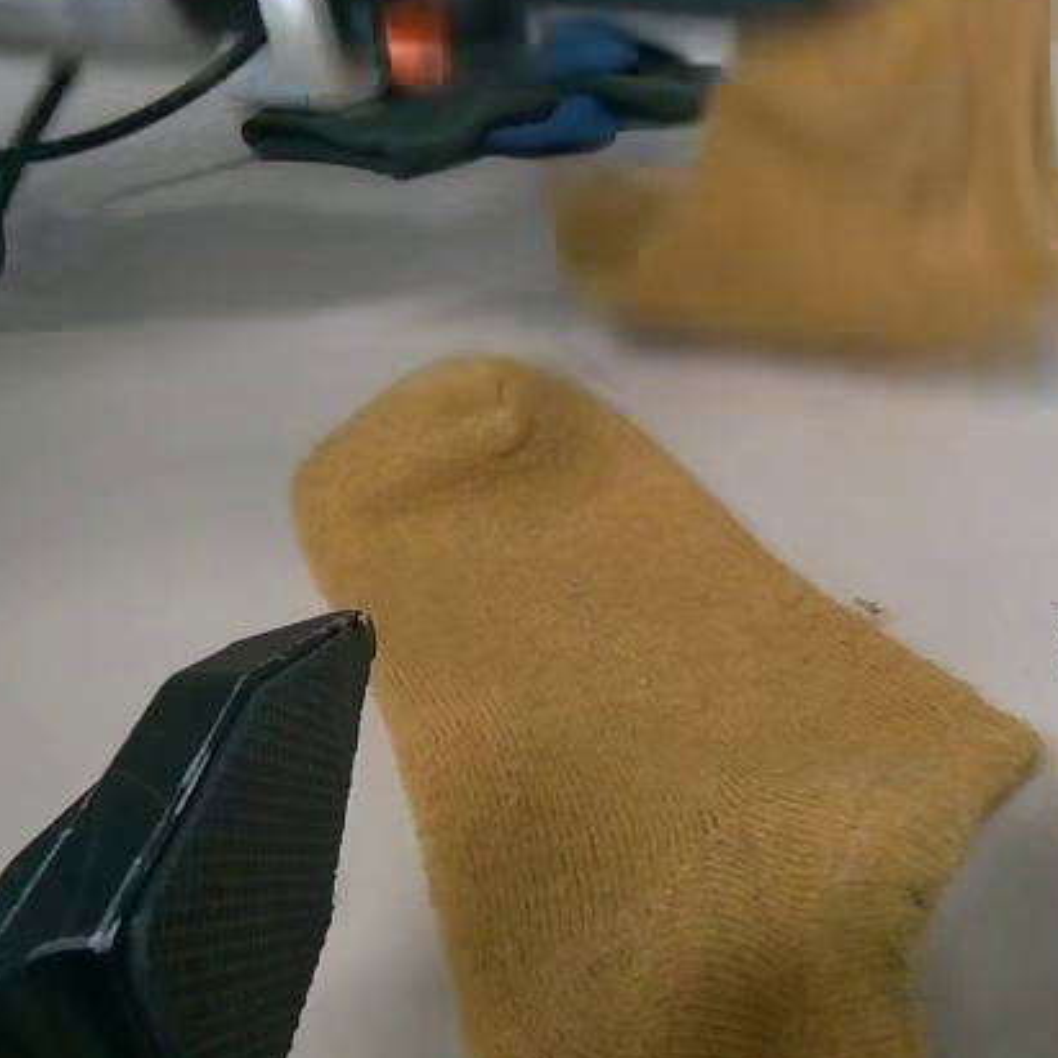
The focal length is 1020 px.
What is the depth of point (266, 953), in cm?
7.3
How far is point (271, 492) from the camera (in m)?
0.209
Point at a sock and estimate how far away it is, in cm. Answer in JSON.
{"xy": [698, 796], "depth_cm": 14.0}
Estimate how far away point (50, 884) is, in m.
0.061
